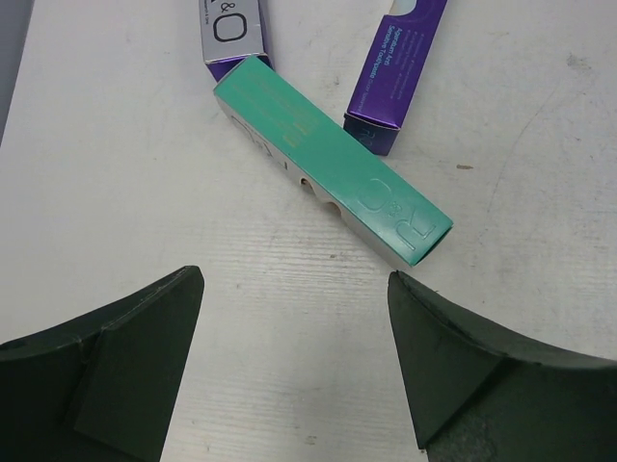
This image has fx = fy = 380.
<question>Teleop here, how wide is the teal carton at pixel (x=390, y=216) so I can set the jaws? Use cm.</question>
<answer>4.2</answer>
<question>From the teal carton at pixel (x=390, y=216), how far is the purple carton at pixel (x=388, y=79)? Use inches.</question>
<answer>3.8</answer>
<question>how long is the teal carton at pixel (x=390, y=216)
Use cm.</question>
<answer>18.4</answer>
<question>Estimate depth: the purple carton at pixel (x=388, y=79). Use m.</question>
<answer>0.258</answer>
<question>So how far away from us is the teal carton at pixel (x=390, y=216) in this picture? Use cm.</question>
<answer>24.0</answer>
